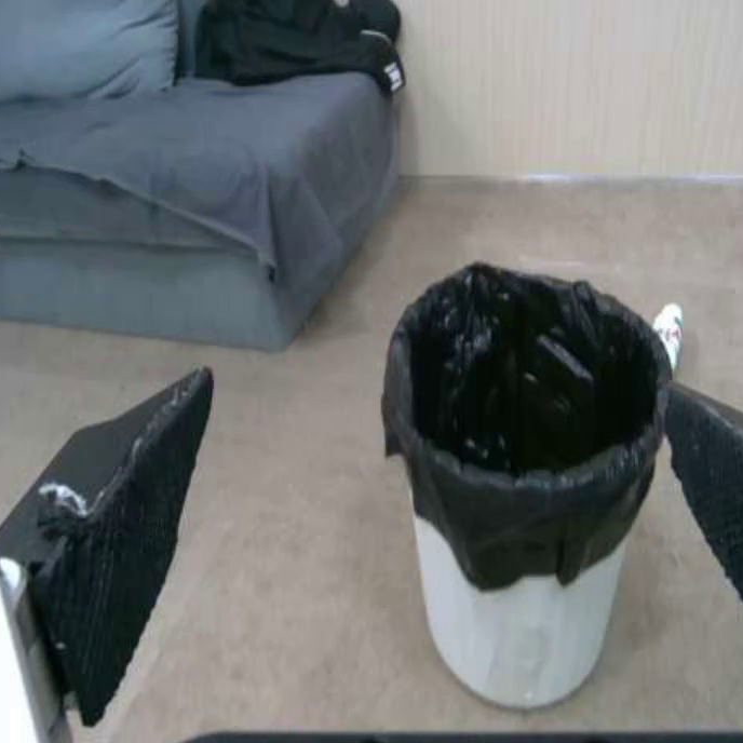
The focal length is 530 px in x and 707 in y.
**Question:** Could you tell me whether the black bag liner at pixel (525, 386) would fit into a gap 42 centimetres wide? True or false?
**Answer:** true

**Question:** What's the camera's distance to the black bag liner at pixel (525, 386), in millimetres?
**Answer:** It's roughly 589 millimetres from the lens.

